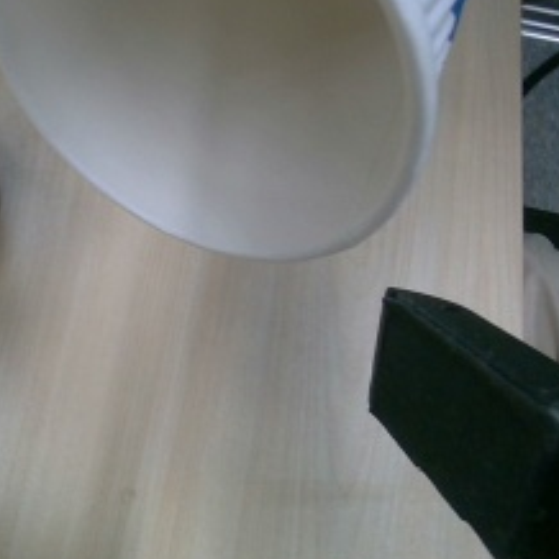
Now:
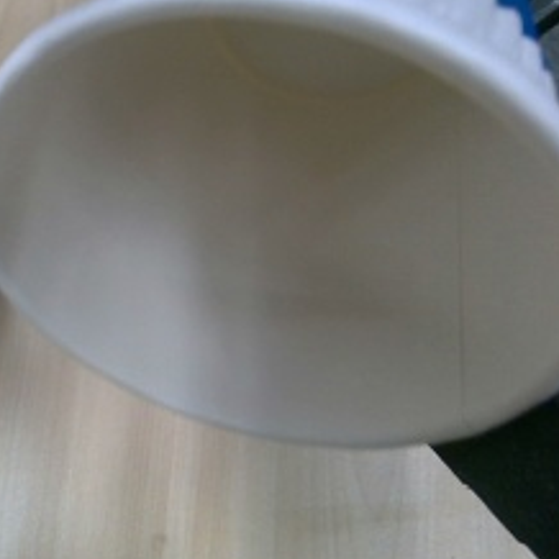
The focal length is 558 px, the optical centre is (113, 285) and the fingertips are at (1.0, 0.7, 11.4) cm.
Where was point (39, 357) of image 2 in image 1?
[30, 304]
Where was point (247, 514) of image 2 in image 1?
[218, 476]
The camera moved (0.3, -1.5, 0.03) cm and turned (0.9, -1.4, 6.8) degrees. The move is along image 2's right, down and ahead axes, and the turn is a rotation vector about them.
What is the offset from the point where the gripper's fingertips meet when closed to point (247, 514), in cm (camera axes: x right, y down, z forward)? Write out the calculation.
Match in image 1: (218, 476)
Lens distortion: small
With the camera's turn undone = (218, 476) rotated by (-0.9, 1.4, -6.8) degrees = (255, 472)
Disparity in y = 472 − 514 = -42 px
Pixels from centre = 472 − 285 = 187 px
Depth = (focal length × move down − pixels from centre × move ahead) ÷ disparity = (558 × (-1.5) − 187 × 0.03) ÷ (-42) = (-837 − 5.61) ÷ (-42) = -842.61 ÷ (-42) = 20.1 cm
Right of the camera = (x − centre x) × depth ÷ focal length = (247 − 113) × 20.1 ÷ 558 = 4.8 cm
Down from the camera = (y − centre y) × depth ÷ focal length = (514 − 285) × 20.1 ÷ 558 = 8.2 cm
Offset = (right, down, depth) − fingertips = (4.8, 8.2, 20.1) − (1.0, 0.7, 11.4) = (3.8, 7.5, 8.7) cm
Between the fingers? no
